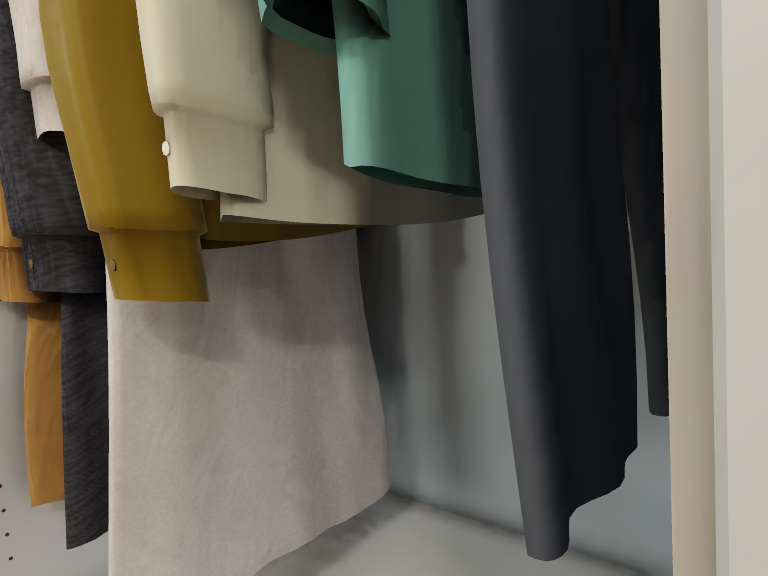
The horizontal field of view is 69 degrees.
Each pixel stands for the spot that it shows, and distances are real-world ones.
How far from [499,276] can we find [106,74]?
36.0cm

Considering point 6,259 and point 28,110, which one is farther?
point 6,259

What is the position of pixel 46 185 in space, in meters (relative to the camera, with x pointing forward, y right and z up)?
(0.561, -0.338, 0.103)

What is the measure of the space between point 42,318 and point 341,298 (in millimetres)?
379

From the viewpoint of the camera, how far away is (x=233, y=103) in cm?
38.8

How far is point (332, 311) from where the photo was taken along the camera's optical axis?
31.65 inches

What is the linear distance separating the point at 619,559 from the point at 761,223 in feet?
2.605

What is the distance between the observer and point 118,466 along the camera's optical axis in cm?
58.2

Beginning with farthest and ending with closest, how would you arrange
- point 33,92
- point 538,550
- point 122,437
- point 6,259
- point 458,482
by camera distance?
point 458,482, point 6,259, point 122,437, point 33,92, point 538,550

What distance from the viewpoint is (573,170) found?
0.311 metres

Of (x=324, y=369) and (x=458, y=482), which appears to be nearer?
(x=324, y=369)

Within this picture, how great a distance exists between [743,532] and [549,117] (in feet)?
0.735

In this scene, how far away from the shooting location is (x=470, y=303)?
0.864 metres

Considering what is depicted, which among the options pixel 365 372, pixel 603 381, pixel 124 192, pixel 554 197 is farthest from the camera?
pixel 365 372

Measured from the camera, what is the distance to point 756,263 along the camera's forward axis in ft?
0.377

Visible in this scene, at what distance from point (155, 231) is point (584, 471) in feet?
1.207

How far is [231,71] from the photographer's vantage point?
0.383 m

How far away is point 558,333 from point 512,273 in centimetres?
6.2

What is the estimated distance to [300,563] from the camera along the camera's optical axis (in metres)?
0.826

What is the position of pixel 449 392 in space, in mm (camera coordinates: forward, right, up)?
(911, 107, -170)

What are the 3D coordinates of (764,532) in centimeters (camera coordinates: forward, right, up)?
(12.0, 8.1, -5.2)

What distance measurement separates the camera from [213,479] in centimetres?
66.0
